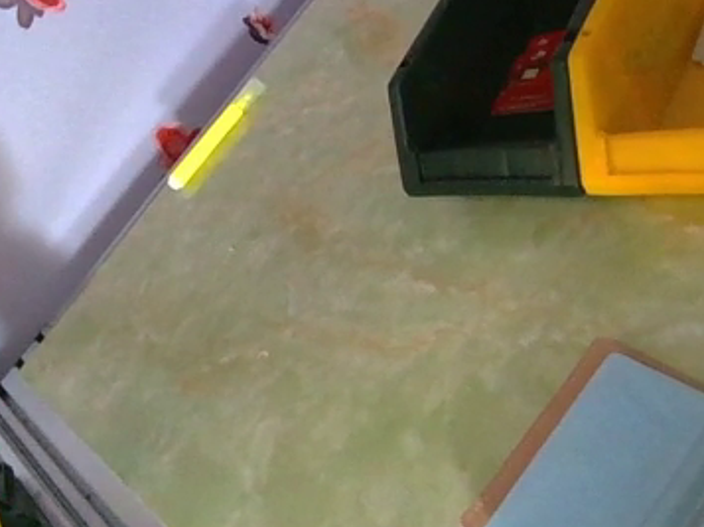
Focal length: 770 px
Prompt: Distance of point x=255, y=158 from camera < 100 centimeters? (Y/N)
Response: Y.

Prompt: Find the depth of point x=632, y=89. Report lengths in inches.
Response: About 14.9 inches.

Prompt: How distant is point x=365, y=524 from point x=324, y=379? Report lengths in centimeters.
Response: About 9.8 centimeters.

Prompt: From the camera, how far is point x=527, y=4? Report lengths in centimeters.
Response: About 50.6 centimeters.

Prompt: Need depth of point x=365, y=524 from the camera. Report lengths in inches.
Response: About 14.6 inches.

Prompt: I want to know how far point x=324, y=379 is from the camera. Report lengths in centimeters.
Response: About 44.8 centimeters.

